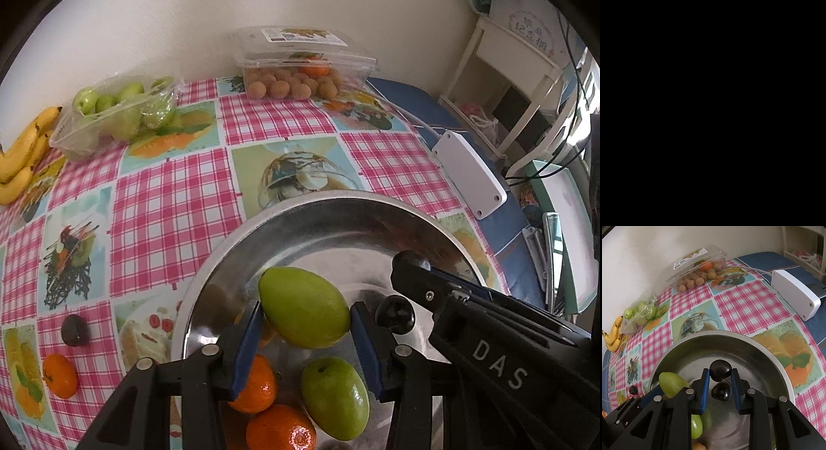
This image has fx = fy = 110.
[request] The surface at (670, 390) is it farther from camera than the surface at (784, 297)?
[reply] No.
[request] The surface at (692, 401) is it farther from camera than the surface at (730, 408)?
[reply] No.
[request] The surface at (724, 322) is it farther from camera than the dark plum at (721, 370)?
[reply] Yes.
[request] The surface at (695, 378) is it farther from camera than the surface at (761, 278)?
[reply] No.
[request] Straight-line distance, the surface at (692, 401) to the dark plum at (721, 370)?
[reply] Around 0.051 metres.
